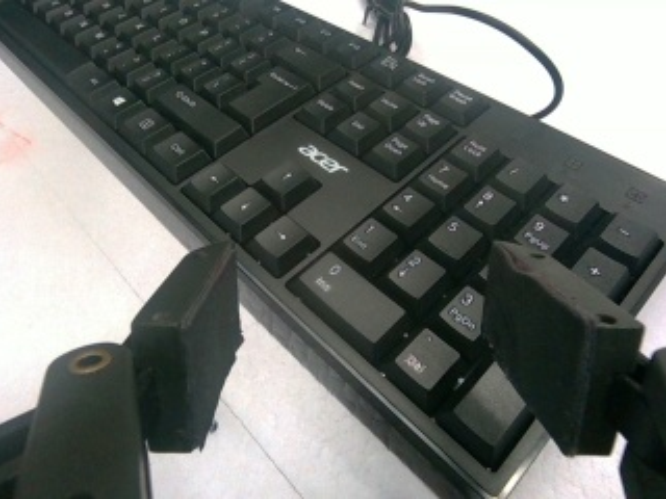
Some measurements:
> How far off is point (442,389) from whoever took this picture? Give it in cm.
11.9 cm
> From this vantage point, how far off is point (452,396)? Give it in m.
0.120 m
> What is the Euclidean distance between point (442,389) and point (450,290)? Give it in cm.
3.3 cm
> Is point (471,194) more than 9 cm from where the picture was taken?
yes
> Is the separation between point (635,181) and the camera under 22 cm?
yes
